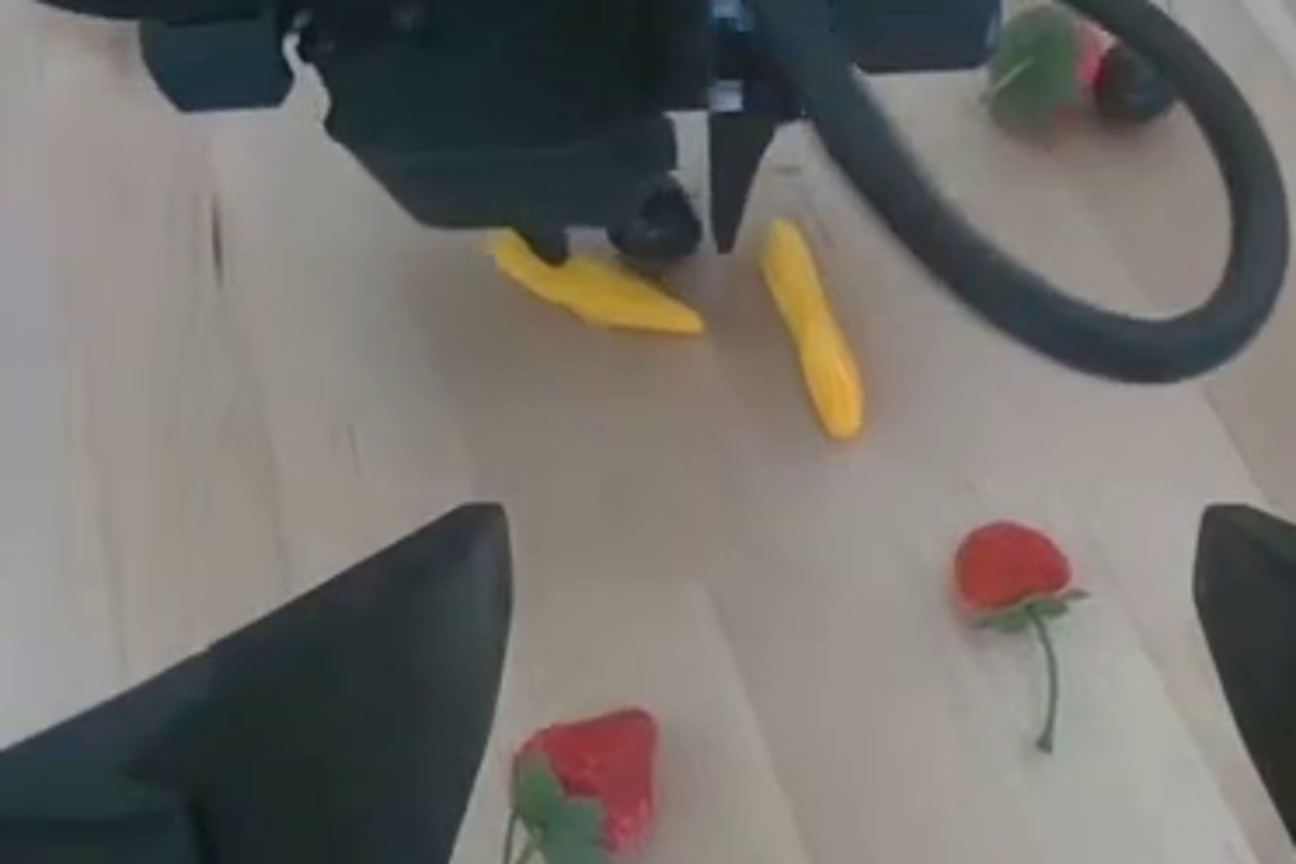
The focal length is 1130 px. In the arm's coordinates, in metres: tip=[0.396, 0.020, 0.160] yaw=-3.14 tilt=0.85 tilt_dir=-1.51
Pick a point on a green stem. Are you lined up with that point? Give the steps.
Green stem: at (1039, 628)
Spot straight below the gripper: (867, 801)
Offset right in the image ≈ 0.043 m
Offset up in the image ≈ 0.039 m
Image right, in the arm's axes = (cos(yaw), sin(yaw)) = (cos(-3.14), sin(-3.14)) = (-1.000, -0.002)
Image up, in the arm's axes = (-sin(yaw), cos(yaw)) = (0.002, -1.000)
Move = offset right * image right + offset up * image up = 0.043 * (-1.000, -0.002) + 0.039 * (0.002, -1.000) = (-0.043, -0.039) m
Target = tip + move = (0.396, 0.020) + (-0.043, -0.039) = (0.353, -0.019) m
Distance to move = sqrt((-0.043)^2 + (-0.039)^2) = 0.058 m
Lined up (within 0.02 m)? 0.058 >= 0.02, so no
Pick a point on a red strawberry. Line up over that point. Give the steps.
Red strawberry: at (1008, 569)
Spot straight below the gripper: (867, 801)
Offset right in the image ≈ 0.036 m
Offset up in the image ≈ 0.051 m
Image right, in the arm's axes = (cos(yaw), sin(yaw)) = (cos(-3.14), sin(-3.14)) = (-1.000, -0.002)
Image up, in the arm's axes = (-sin(yaw), cos(yaw)) = (0.002, -1.000)
Move = offset right * image right + offset up * image up = 0.036 * (-1.000, -0.002) + 0.051 * (0.002, -1.000) = (-0.036, -0.051) m
Target = tip + move = (0.396, 0.020) + (-0.036, -0.051) = (0.360, -0.031) m
Distance to move = sqrt((-0.036)^2 + (-0.051)^2) = 0.062 m
Lined up to begin with (within 0.02 m)? 0.062 >= 0.02, so no
